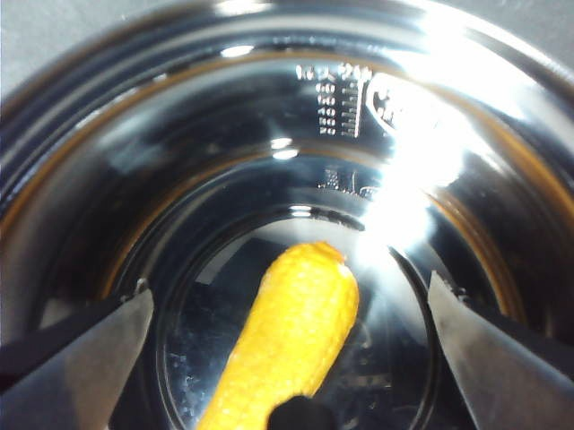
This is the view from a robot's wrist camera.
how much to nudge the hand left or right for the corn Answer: From here, 0.3 centimetres right.
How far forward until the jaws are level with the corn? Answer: 1.0 centimetres ahead.
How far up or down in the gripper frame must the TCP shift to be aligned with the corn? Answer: 1.8 centimetres down in the wrist view.
